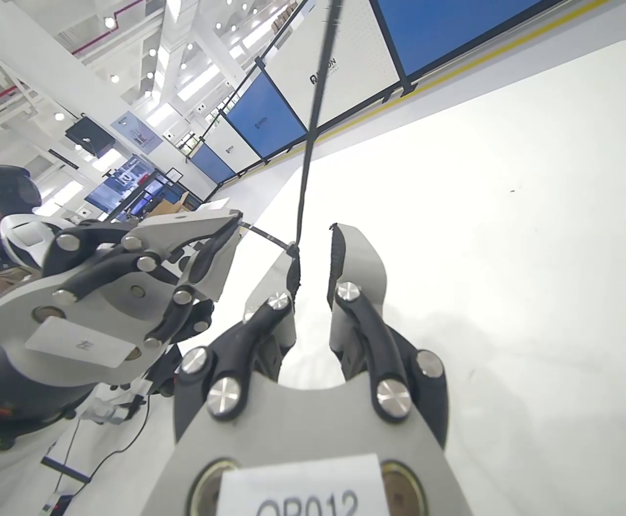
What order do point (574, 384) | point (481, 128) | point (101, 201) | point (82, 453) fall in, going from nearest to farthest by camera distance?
point (574, 384), point (481, 128), point (82, 453), point (101, 201)

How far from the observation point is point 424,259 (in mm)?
234

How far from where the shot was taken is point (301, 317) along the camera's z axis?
11.53 inches

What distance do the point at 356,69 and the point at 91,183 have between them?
208.67 inches

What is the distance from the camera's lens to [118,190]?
3.98m

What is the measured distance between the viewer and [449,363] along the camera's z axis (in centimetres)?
16.8

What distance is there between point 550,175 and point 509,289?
0.12 meters

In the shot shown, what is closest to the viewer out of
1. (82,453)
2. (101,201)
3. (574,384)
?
(574,384)

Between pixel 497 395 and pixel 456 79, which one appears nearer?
pixel 497 395

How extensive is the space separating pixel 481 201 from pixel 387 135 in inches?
11.64

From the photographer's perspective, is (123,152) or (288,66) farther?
(123,152)

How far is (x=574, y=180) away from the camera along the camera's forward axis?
19.1 centimetres

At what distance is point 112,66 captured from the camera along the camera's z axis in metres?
4.35

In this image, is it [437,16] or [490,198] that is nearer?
[490,198]

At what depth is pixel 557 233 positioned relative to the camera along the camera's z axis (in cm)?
17.6

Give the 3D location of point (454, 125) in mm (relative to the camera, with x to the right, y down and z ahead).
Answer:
(211, -186, 339)

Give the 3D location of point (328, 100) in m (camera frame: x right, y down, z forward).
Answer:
(0.145, -1.672, 2.509)

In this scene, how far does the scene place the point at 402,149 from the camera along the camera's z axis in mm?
391

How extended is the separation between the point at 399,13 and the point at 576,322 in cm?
250.9

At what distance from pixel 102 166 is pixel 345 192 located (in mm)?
5889

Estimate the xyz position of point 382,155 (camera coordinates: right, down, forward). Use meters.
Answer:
(0.125, -0.174, 0.419)

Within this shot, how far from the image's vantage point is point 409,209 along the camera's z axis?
0.29 meters

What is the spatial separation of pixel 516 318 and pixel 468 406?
0.07 meters
